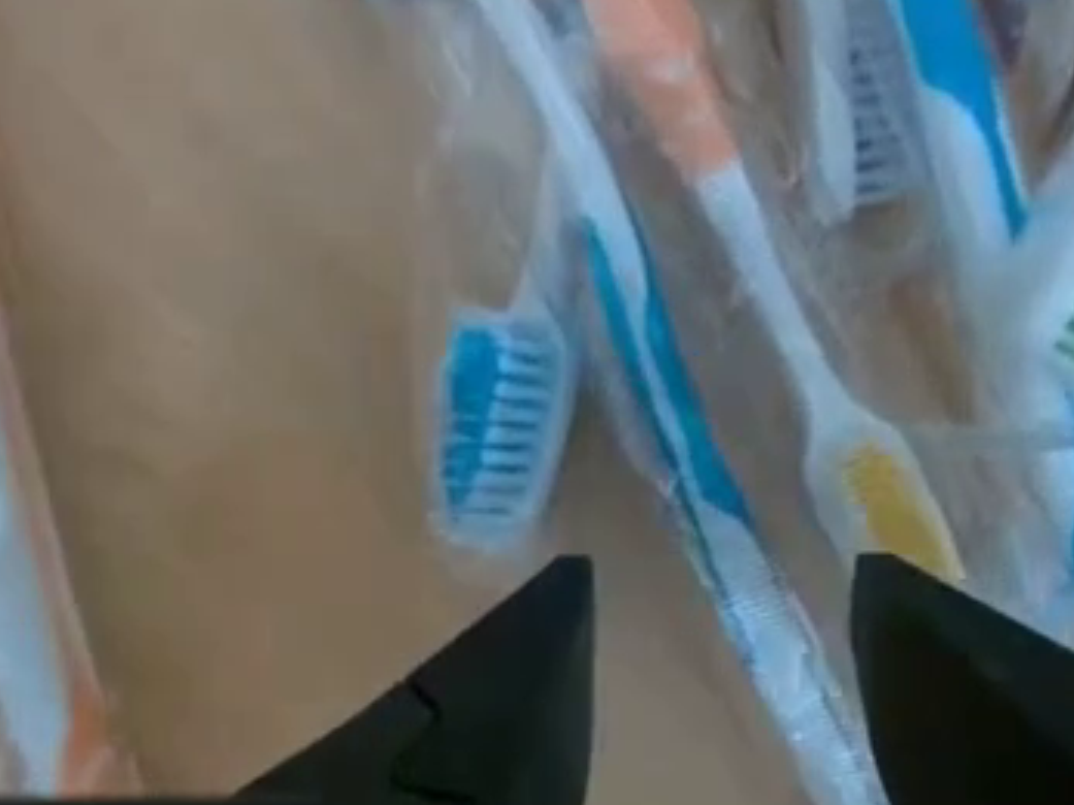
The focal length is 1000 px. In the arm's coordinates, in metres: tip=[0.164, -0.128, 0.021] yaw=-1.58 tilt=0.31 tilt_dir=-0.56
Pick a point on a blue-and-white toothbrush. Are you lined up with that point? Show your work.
Blue-and-white toothbrush: at (694, 465)
Where the gripper would land: (688, 558)
Error right in the picture ≈ 0.001 m
Error up in the picture ≈ 0.012 m
Picture right, in the arm's axes = (cos(yaw), sin(yaw)) = (cos(-1.58), sin(-1.58)) = (-0.009, -1.000)
Picture up, in the arm's axes = (-sin(yaw), cos(yaw)) = (1.000, -0.009)
Move = error right · picture right + error up · picture up = 0.001 · (-0.009, -1.000) + 0.012 · (1.000, -0.009) = (0.012, -0.001) m
New position = tip + move = (0.164, -0.128) + (0.012, -0.001) = (0.176, -0.129) m
Length of the move = √(0.012² + (-0.001)²) = 0.012 m
Lined up (within 0.02 m)? 0.012 < 0.02, so yes
